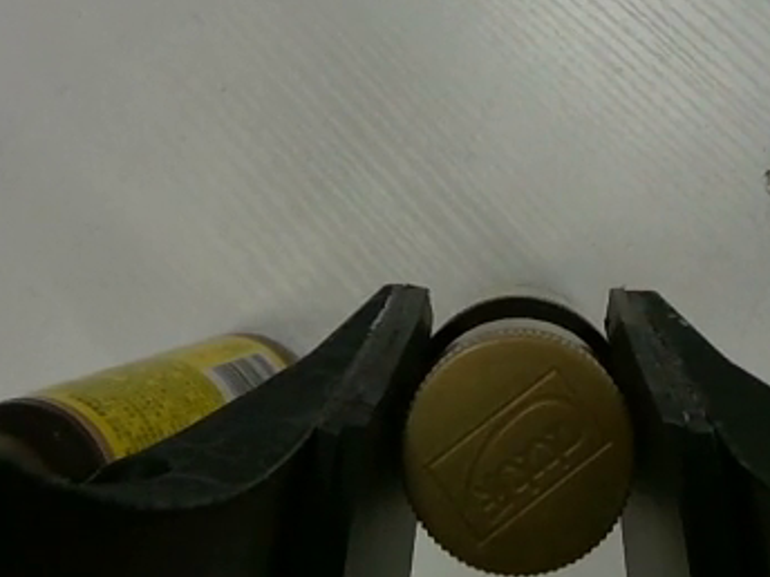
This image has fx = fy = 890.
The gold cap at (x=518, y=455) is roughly 2.6cm across.
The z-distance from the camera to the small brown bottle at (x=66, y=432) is 15.9cm.
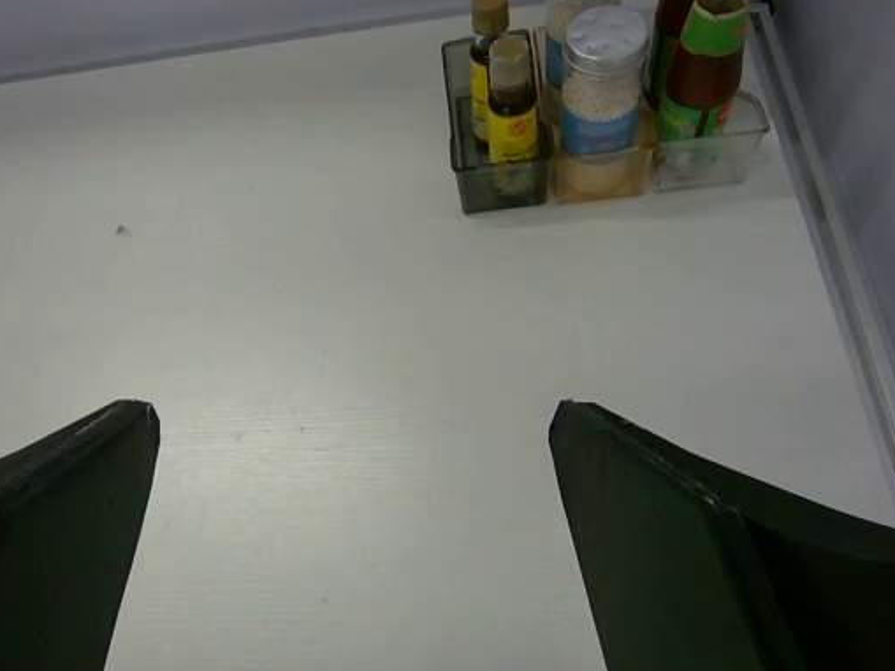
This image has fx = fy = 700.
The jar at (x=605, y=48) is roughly 5.6cm across.
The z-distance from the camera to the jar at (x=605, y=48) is 47.9cm.
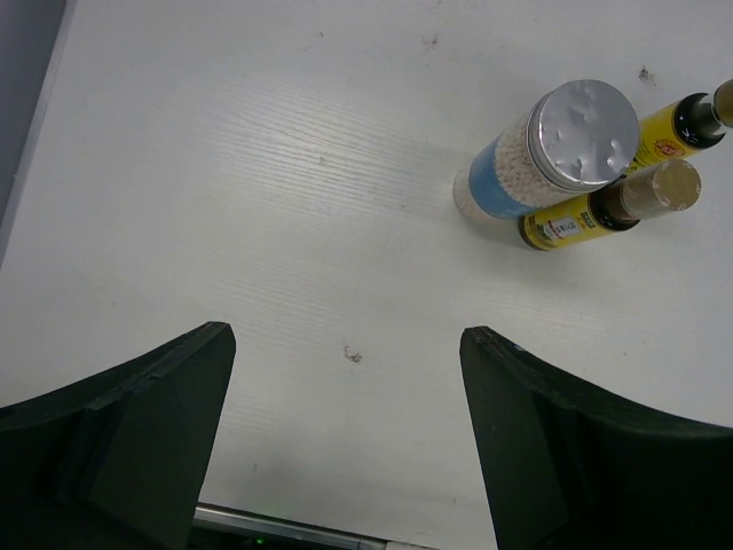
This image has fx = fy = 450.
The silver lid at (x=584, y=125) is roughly 5.8cm across.
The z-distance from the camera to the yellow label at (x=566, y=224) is 30.2cm.
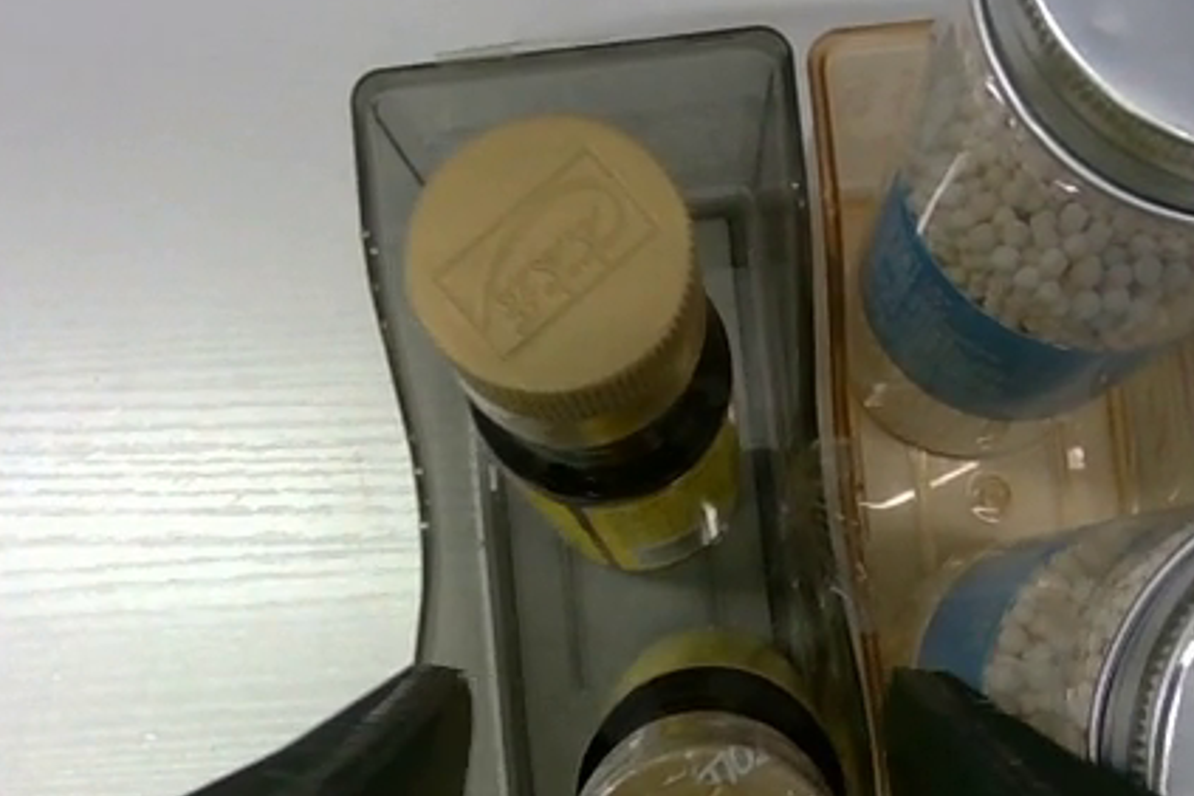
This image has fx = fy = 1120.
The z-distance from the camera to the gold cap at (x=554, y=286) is 10.3cm.
